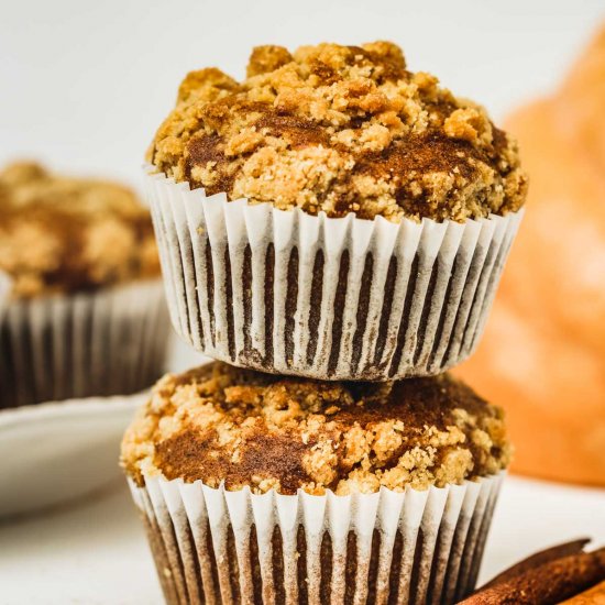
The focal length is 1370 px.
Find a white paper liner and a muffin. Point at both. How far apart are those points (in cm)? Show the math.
White paper liner: at (325, 286), depth: about 24.9 cm
Muffin: at (331, 213), depth: about 24.2 cm
Gap in the image plane: about 1.3 cm
Depth gap = 24.9 - 24.2 = 0.7 cm
Distance = sqrt(gap in the image plane^2 + depth gap^2) = sqrt(1.3^2 + 0.7^2) = 1.5 cm
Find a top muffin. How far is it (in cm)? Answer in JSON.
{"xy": [339, 138], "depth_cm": 24.7}
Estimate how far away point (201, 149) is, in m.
0.25
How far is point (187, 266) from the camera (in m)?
0.26
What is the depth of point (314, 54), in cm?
26.4
